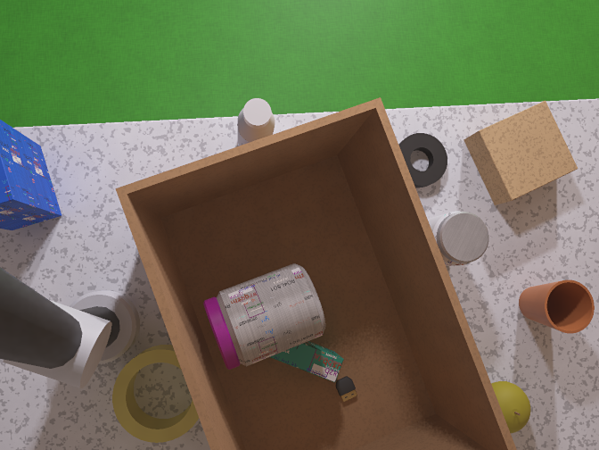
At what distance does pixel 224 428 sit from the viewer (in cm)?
57.5

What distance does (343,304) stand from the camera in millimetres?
736

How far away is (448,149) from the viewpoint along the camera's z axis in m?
0.77

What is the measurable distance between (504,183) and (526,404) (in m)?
0.28

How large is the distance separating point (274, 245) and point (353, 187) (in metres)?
0.13

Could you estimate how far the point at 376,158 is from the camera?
23.32 inches

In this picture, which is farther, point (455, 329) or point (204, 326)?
point (204, 326)

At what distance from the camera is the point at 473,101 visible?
1514 millimetres

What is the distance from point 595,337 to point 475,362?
0.35m

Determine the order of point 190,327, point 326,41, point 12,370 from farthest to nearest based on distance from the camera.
point 326,41, point 12,370, point 190,327

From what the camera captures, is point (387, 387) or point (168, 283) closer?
point (168, 283)

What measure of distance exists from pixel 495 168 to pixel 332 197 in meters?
0.21

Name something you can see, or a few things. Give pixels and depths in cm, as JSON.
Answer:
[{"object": "jar", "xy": [460, 237], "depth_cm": 63.6}, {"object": "plug", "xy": [346, 388], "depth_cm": 71.9}, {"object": "box", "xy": [521, 154], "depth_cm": 72.9}]

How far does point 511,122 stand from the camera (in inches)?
28.81

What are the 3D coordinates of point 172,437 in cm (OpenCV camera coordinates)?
(-14.7, 24.5, 65.7)

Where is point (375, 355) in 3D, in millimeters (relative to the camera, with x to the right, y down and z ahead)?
(100, 171, 735)

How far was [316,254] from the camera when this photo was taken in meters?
0.74

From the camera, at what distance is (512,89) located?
1.53m
